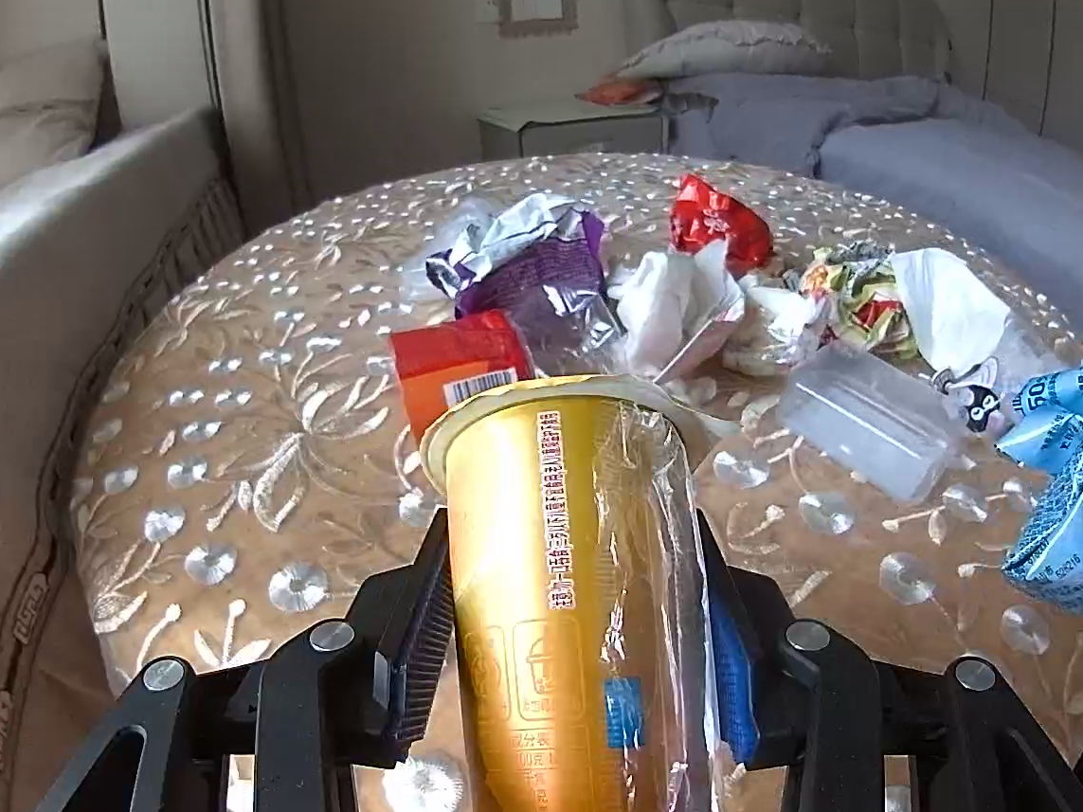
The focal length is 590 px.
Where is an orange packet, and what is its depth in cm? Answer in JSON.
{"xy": [458, 361], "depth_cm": 24.8}
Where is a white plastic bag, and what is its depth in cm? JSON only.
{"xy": [948, 313], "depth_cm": 26.8}
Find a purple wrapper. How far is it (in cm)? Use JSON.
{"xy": [533, 264], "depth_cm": 28.4}
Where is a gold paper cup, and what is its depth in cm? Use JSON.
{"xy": [562, 644], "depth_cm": 8.0}
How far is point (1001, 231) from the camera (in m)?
0.786
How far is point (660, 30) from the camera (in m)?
1.612
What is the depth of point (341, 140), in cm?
155.5
